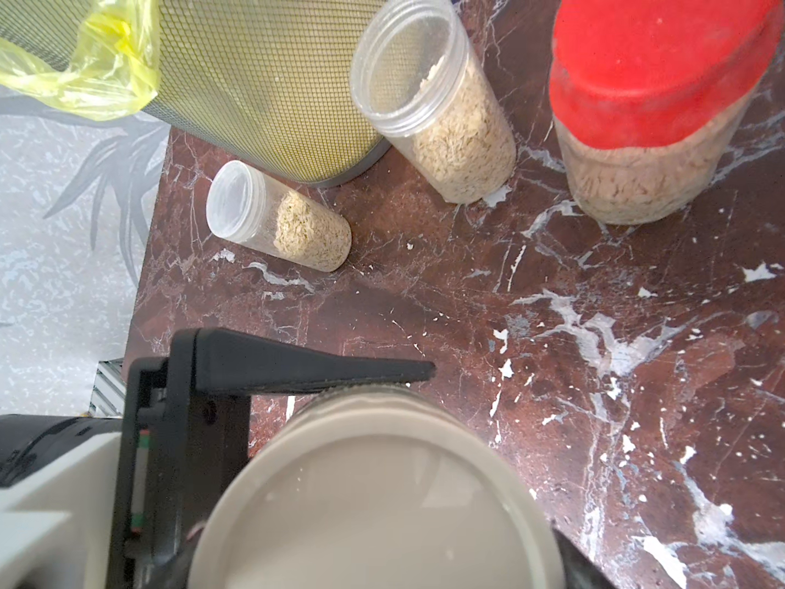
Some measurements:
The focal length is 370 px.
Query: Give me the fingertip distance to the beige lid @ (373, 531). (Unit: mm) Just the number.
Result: 23
